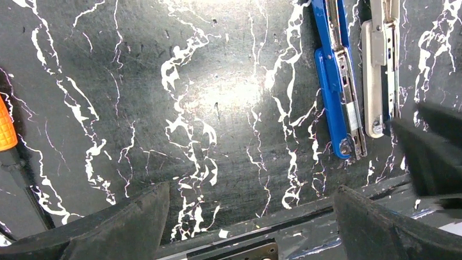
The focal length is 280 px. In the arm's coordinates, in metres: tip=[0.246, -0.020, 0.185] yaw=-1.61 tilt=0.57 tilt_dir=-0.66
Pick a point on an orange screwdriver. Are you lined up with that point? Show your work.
Orange screwdriver: pixel (2, 134)
Spot straight below the gripper: (196, 111)
Gap right in the image ≈ -0.164 m
Gap up in the image ≈ 0.001 m
Image right, in the arm's axes = (cos(yaw), sin(yaw)) = (cos(-1.61), sin(-1.61)) = (-0.039, -0.999)
Image up, in the arm's axes = (-sin(yaw), cos(yaw)) = (0.999, -0.039)
Move = gap right * image right + gap up * image up = -0.164 * (-0.039, -0.999) + 0.001 * (0.999, -0.039) = (0.007, 0.164) m
New position = tip + move = (0.246, -0.020) + (0.007, 0.164) = (0.253, 0.144) m
Distance to move = sqrt(0.007^2 + 0.164^2) = 0.164 m
Lined up (within 0.02 m)? 0.164 >= 0.02, so no
